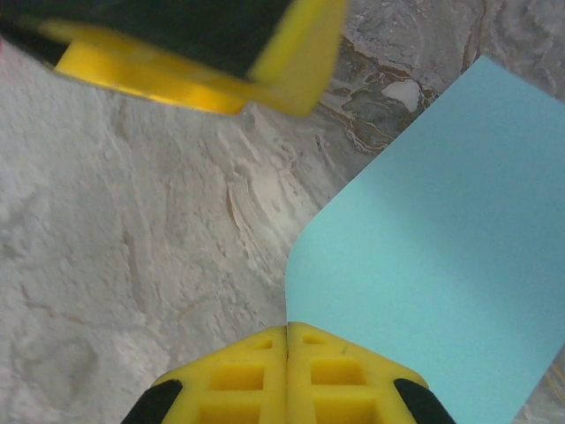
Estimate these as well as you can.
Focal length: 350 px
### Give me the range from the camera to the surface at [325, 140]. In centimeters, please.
18.5

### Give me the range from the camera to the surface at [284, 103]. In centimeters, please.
7.1

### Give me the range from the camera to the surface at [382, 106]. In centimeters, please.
18.7

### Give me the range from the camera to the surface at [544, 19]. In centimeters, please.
19.2

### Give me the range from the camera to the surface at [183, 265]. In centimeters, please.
17.1

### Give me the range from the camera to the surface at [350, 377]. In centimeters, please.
7.2

